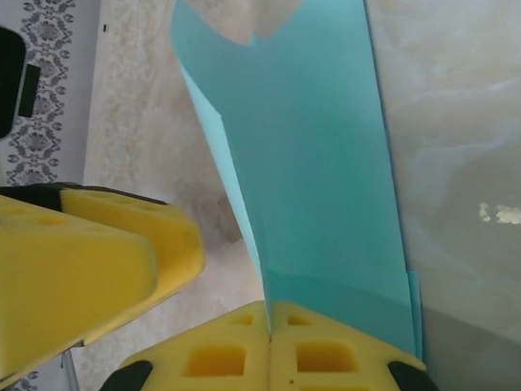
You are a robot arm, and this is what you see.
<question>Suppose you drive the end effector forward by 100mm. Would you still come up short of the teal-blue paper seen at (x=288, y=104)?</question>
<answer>no</answer>
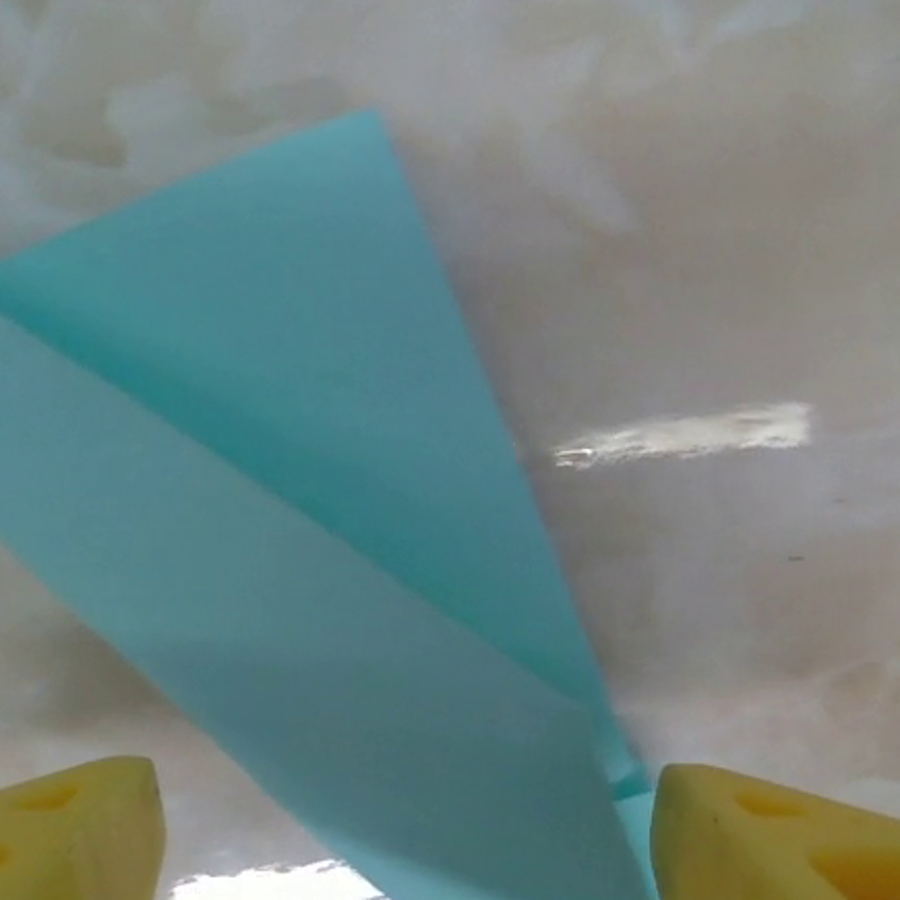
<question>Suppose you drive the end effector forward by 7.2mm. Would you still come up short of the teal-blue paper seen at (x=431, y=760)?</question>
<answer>yes</answer>
